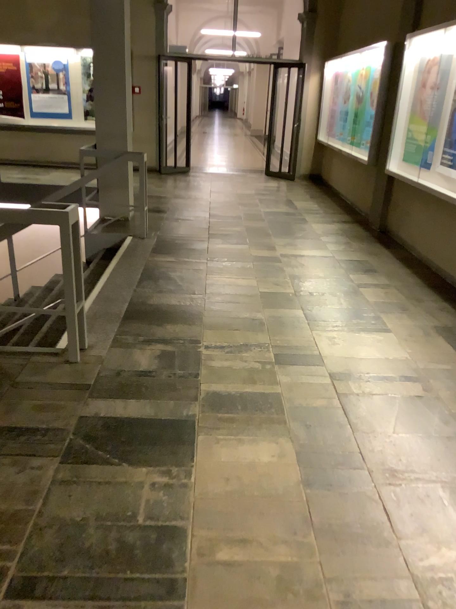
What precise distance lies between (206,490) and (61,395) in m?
1.02

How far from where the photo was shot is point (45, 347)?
363 centimetres

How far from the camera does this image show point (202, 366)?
3.00 m

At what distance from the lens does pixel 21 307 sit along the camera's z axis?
180 inches

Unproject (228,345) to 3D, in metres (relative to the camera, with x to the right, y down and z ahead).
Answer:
(0.01, 0.31, 3.28)

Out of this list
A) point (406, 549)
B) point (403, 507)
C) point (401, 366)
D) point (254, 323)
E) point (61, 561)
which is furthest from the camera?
point (254, 323)

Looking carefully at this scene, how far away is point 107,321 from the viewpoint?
3.52 metres

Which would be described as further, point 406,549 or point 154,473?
point 154,473

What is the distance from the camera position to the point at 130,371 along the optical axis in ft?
9.56

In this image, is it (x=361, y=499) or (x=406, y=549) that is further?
(x=361, y=499)

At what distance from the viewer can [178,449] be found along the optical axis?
7.52 ft

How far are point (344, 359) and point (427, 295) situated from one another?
5.35 feet

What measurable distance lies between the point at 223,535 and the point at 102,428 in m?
0.85

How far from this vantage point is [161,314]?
3695 mm

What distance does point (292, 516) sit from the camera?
1940 mm

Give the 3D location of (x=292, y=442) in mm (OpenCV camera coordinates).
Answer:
(307, 682, 2371)

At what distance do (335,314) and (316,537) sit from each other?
220 cm

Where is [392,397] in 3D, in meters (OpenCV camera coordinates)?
(0.92, 0.55, 2.80)

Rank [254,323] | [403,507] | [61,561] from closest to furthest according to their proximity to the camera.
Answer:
[61,561]
[403,507]
[254,323]

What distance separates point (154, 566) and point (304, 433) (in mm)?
994

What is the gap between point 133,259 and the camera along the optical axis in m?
4.87

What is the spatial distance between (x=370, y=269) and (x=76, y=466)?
3.60 m
